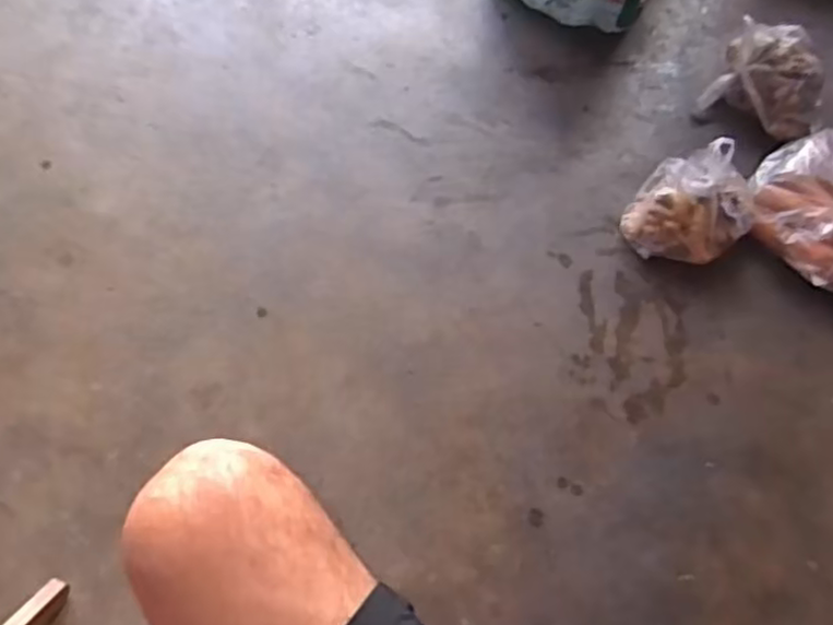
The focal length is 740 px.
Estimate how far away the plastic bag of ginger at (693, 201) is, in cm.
97.7
